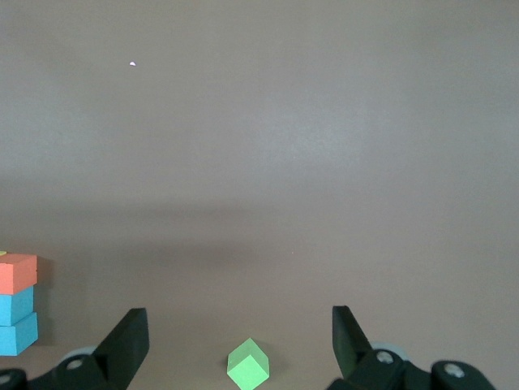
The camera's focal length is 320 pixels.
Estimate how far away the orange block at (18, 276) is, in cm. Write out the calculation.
Physical size ≈ 7.1 cm
Edges: (18, 254), (18, 292)
Size in pixels = 292 − 254 = 38 px
Distance = focal length × physical size ÷ size in pixels = 320 × 7.1 ÷ 38 = 59.8 cm
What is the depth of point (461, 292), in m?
0.643
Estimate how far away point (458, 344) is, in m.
0.654
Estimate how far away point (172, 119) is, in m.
0.610
